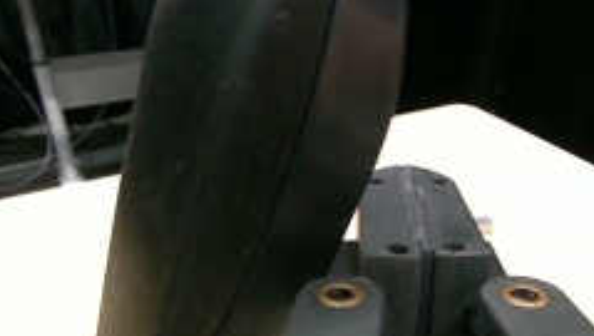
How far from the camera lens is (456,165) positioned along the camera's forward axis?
536 millimetres

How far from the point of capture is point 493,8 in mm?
1290

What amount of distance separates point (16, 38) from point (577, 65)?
66.81 inches

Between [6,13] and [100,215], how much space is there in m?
1.64

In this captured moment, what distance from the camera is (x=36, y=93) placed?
191.7 centimetres

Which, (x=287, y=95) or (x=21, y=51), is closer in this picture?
(x=287, y=95)

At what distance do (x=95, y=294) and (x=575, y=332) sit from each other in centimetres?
36.1

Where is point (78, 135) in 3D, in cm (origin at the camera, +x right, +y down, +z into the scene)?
(-73.0, -10.4, 194.1)

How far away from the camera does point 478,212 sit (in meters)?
0.46

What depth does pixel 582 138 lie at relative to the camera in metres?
1.15

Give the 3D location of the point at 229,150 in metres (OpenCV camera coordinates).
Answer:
(-0.010, -0.002, 0.081)

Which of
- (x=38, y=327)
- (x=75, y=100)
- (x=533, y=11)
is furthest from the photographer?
(x=75, y=100)

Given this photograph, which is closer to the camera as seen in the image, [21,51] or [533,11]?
[533,11]

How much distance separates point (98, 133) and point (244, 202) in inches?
83.77

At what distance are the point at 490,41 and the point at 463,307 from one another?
1.36 meters

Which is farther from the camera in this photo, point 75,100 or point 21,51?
point 21,51

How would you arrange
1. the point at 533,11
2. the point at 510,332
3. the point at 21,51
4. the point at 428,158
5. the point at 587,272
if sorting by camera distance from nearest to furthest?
the point at 510,332 < the point at 587,272 < the point at 428,158 < the point at 533,11 < the point at 21,51

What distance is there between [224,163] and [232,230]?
0.033 ft

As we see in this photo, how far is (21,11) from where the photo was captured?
151.6 centimetres

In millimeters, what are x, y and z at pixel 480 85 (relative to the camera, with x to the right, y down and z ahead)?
(479, -215, 1381)

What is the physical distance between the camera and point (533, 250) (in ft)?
1.34

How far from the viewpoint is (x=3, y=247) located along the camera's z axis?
0.43 m

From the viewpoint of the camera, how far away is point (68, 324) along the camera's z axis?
350mm
